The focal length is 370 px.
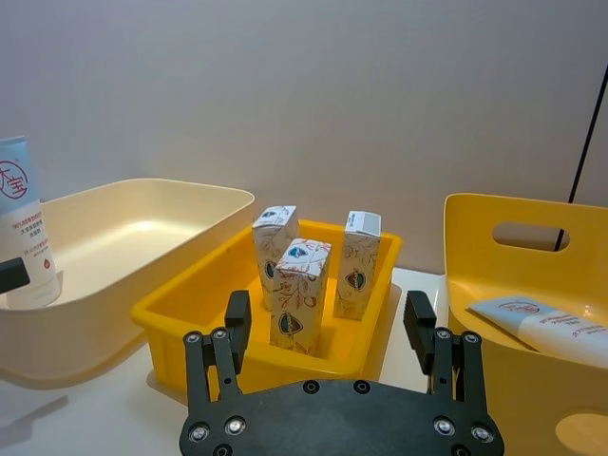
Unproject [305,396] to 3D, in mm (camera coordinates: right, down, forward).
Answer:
(0, 52, 115)

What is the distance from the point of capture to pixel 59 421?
274 mm

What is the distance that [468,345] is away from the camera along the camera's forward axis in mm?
143

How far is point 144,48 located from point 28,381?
0.46 m

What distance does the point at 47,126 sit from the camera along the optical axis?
67.7 cm

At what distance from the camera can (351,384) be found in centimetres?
12.0

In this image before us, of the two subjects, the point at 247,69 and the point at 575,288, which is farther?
the point at 247,69

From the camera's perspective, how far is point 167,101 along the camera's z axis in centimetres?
56.3

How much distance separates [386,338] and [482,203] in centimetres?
19.7

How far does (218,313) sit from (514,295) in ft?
1.14

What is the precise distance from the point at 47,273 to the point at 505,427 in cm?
44.5

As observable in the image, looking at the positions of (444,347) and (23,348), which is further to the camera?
(23,348)

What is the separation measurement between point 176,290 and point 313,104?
0.967 ft

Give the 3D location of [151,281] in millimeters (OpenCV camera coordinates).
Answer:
(-142, 49, 344)

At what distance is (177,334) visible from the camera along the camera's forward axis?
0.850 feet

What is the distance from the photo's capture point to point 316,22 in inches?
17.63

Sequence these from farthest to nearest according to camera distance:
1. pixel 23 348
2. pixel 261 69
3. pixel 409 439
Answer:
pixel 261 69 → pixel 23 348 → pixel 409 439

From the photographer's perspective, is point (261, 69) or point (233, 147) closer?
point (261, 69)

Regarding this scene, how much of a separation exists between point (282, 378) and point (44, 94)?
0.69 meters

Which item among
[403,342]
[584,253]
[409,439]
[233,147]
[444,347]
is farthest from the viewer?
[233,147]

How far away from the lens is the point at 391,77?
1.441ft

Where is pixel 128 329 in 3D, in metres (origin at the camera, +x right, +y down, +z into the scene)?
(-0.158, 0.090, 0.331)

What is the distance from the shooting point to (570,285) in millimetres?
430
